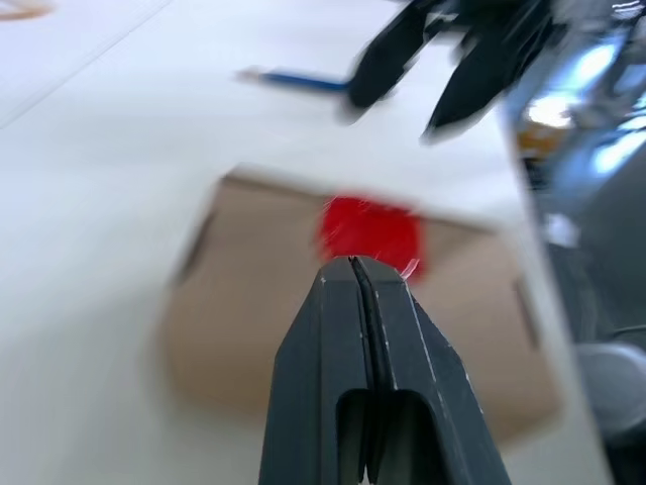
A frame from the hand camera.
Input: Order pixel <139, 30> and pixel <467, 384> by distance to the camera: which is closest? Answer in a sentence.
Output: The closer one is pixel <467, 384>.
Input: what depth is the blue cutter at <298, 80> at
Tell me briefly.
Output: 41.3 centimetres, roughly.
Input: Of pixel <404, 29> and pixel <271, 68>, which lies nearer to the camera? Tell me briefly.
Output: Pixel <404, 29>, I think.
Input: What's the z-distance of pixel <31, 118> from the camera? Tell me briefly.
Output: Looks like 30.9 centimetres.
